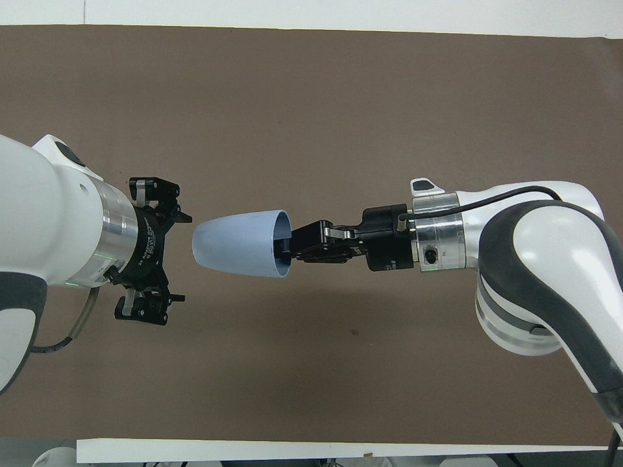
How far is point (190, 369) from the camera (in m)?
0.83
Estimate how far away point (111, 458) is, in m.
0.81
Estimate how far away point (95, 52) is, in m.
0.88
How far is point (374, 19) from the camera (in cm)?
88.9
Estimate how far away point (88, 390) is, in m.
0.82
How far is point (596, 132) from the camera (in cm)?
87.7
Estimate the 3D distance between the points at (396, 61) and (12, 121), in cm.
77.1
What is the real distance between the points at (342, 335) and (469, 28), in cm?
66.1
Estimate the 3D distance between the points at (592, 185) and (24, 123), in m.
1.12
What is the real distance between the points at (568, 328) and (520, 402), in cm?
61.2
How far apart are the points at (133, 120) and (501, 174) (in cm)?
73.2
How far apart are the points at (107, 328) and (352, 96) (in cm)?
65.5
